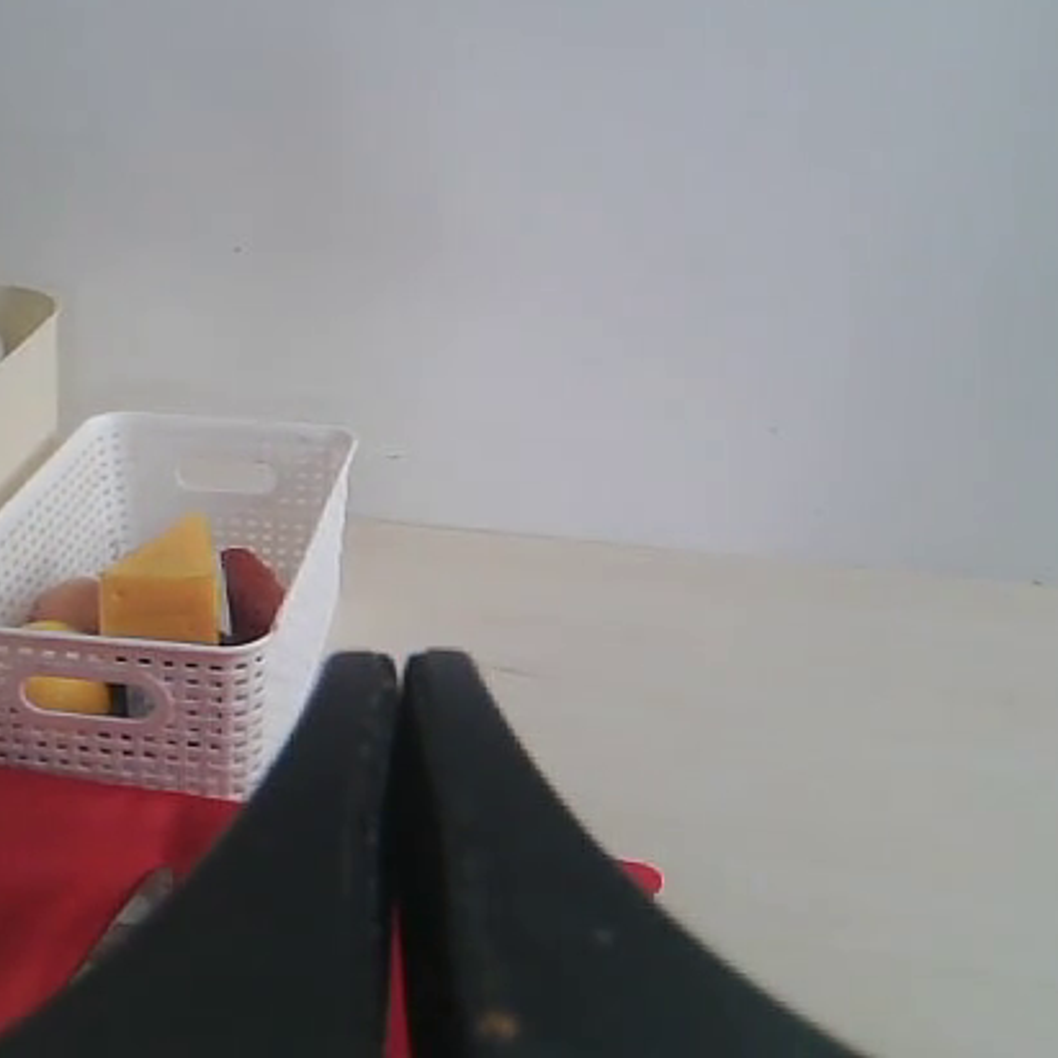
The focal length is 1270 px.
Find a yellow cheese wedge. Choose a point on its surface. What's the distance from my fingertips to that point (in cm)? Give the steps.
Where the fingertips would meet: pixel (407, 746), depth ≈ 12.0 cm
Yellow cheese wedge: pixel (158, 593), depth ≈ 53.1 cm
Forward = object depth - fingertip depth = 53.1 - 12.0 = 41.1 cm
Right of the fingertips ≈ -9.9 cm
Down from the fingertips ≈ 5.1 cm
Distance = sqrt(forward^2 + right^2 + down^2) = sqrt(41.1^2 + (-9.9)^2 + 5.1^2) = 42.6 cm
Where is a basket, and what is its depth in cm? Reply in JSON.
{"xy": [222, 709], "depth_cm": 49.1}
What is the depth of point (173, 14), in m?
0.661
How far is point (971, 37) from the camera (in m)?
0.597
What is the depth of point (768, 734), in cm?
58.2
